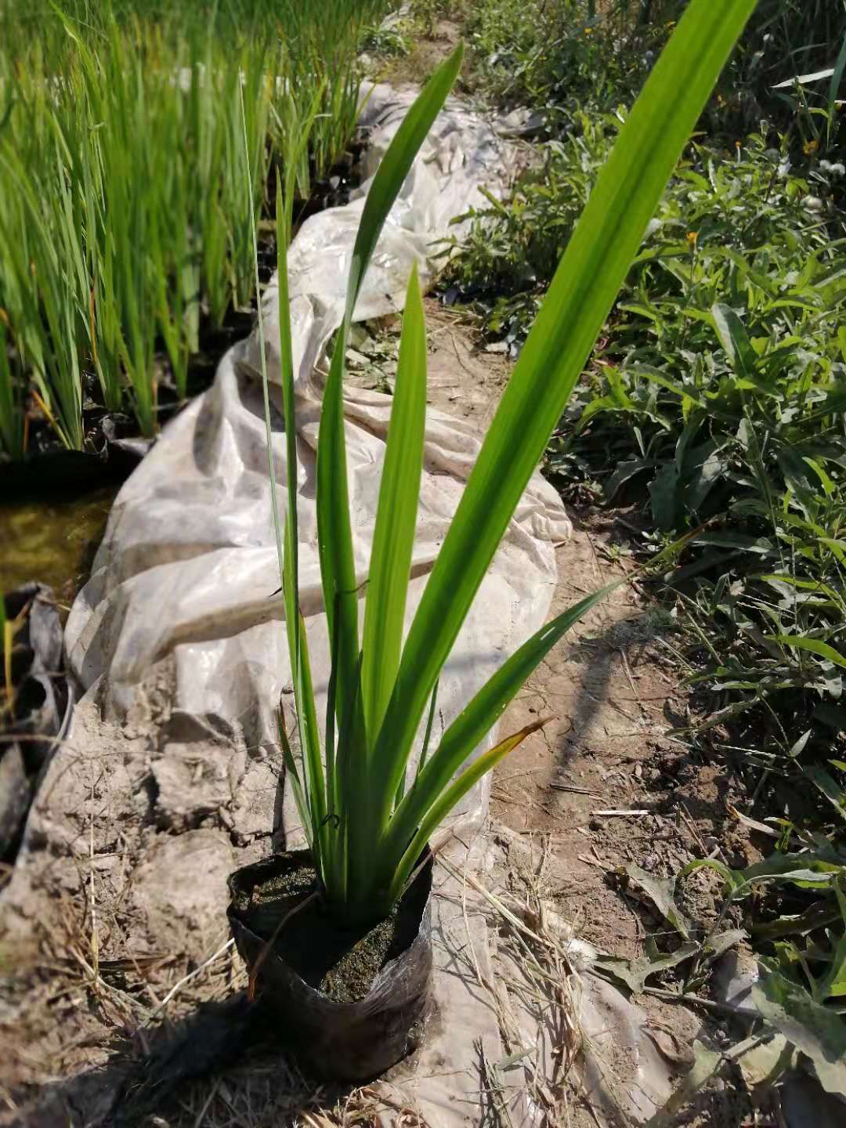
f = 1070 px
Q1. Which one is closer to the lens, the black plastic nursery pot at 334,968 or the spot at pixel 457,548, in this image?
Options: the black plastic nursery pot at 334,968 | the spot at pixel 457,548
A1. the spot at pixel 457,548

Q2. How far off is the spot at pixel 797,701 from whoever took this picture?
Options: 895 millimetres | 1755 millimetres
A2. 895 millimetres

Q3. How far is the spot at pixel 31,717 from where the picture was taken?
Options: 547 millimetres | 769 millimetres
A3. 769 millimetres

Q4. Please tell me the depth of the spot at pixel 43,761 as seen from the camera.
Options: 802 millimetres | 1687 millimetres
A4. 802 millimetres

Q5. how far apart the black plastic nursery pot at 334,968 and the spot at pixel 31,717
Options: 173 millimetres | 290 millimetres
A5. 290 millimetres

